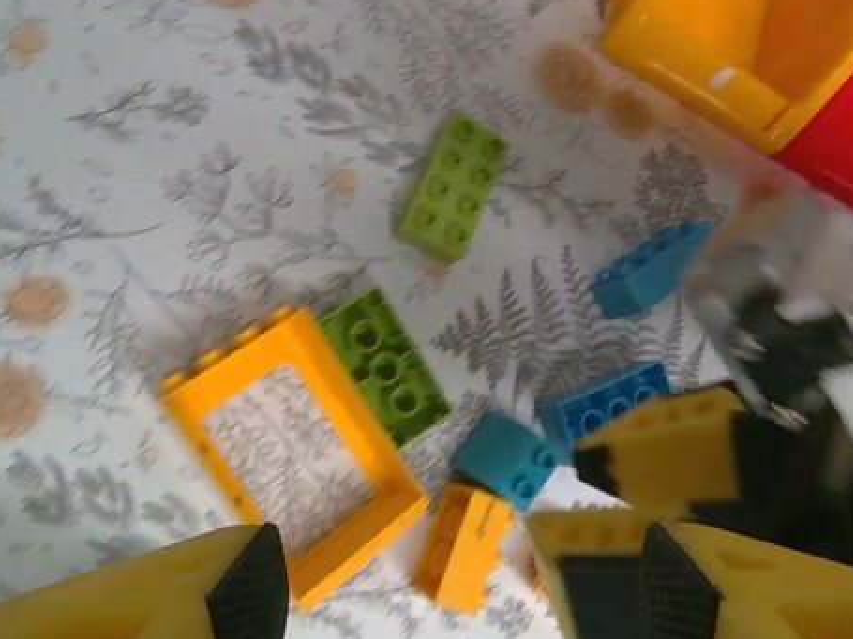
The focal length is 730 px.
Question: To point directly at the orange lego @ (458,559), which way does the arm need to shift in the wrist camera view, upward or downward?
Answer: Down.

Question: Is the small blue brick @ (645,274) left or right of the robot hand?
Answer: Right.

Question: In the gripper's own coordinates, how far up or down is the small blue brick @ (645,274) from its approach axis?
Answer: 7.5 cm down.

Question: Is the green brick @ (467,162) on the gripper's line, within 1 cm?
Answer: No.

